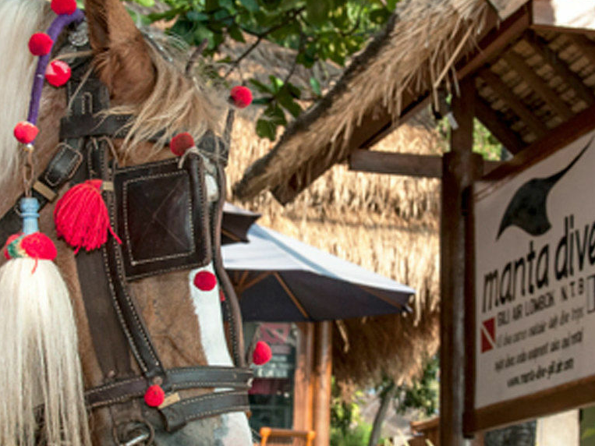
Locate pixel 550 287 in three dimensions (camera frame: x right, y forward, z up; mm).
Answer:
(1142, 5473, -291)

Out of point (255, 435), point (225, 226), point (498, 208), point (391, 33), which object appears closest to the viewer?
point (391, 33)

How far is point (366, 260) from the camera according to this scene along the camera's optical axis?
1113 cm

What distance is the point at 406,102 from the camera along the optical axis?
588cm

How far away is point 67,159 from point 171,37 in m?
0.44

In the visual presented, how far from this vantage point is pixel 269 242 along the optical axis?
8.68 metres

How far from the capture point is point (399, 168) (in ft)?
21.5

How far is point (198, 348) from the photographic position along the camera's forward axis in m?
1.96

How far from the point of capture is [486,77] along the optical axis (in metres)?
6.74

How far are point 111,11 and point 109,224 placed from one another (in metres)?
0.34

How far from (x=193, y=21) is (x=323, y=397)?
247 inches

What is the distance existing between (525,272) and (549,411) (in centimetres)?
71

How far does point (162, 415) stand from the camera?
1.89 meters

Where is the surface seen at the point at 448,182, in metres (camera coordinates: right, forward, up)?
(0.81, 6.54, 0.21)

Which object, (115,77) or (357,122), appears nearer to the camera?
(115,77)

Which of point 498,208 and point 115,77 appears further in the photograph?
point 498,208

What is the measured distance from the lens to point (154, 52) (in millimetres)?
2068

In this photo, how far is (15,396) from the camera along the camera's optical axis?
190 cm

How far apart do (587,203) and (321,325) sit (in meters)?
6.58

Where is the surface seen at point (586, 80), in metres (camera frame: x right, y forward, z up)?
(1.52, 6.41, 0.74)

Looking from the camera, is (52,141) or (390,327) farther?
(390,327)

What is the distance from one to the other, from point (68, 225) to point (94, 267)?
97mm

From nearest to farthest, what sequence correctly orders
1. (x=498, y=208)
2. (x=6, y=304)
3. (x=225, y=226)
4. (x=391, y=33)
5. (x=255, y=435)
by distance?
1. (x=6, y=304)
2. (x=391, y=33)
3. (x=498, y=208)
4. (x=225, y=226)
5. (x=255, y=435)
